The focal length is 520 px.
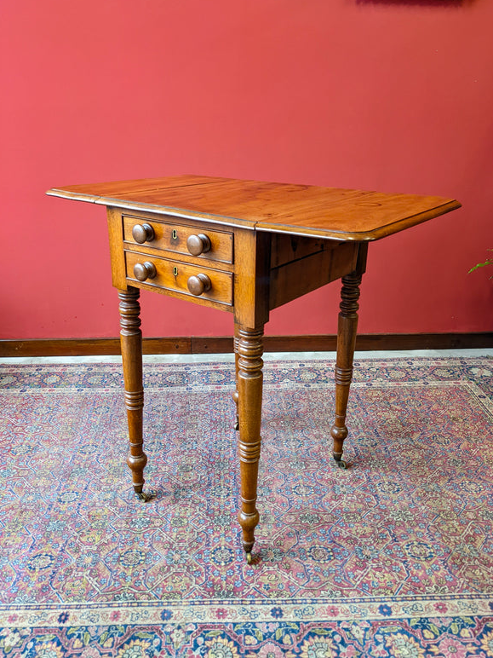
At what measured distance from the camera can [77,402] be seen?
2.78 m

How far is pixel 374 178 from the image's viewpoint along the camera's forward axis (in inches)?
122

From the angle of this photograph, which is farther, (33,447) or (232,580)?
(33,447)

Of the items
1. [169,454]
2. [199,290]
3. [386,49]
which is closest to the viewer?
[199,290]

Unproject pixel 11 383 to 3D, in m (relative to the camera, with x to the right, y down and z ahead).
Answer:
(-1.33, 0.31, 2.98)

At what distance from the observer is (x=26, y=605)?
1.60 meters

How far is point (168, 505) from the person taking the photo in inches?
80.3

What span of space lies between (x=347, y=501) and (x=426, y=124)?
85.9 inches

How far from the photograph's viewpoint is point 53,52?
9.26ft

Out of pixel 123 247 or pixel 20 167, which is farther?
pixel 20 167

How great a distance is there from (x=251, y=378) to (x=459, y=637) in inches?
37.5

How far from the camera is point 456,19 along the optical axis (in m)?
2.85

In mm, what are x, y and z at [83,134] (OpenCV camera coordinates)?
(-910, -1089, 2944)

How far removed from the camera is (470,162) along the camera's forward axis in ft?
10.1

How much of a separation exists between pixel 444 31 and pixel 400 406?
2.06 m

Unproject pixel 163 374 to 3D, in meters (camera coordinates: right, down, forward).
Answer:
(-0.49, 0.27, 3.09)

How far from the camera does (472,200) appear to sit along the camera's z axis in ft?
10.4

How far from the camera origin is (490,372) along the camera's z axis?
10.2 ft

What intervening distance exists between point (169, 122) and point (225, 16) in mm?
617

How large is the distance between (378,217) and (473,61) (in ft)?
7.16

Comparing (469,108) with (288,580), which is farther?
(469,108)

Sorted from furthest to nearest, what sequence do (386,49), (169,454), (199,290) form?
1. (386,49)
2. (169,454)
3. (199,290)

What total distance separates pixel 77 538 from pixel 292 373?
1.58 metres
